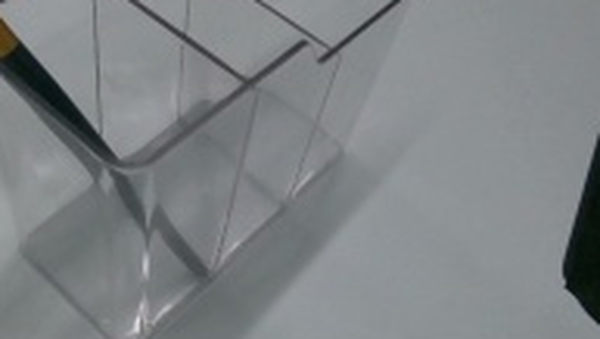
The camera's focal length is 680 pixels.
Question: How far away does the surface at (x=48, y=247) sit from the point where this was shot? Round it. Write numbers in words.
Answer: Twenty centimetres

Question: The surface at (x=147, y=69) is how far from the camera? Round it. Write numbers in words.
Answer: Nineteen centimetres

Question: Q: distance between the surface at (x=4, y=125) and the surface at (x=586, y=20)? Round it. Write numbers in words.
Answer: Thirty-one centimetres

Question: Compared with the surface at (x=321, y=194), is the surface at (x=66, y=197) closer to the camera?
Answer: Yep

Question: Is the surface at (x=502, y=160) more distant from the camera than 64 centimetres?
Answer: Nope

Question: What depth would a depth sensor at the camera report for the surface at (x=4, y=125)? Round it. Write numbers in words.
Answer: Seventeen centimetres

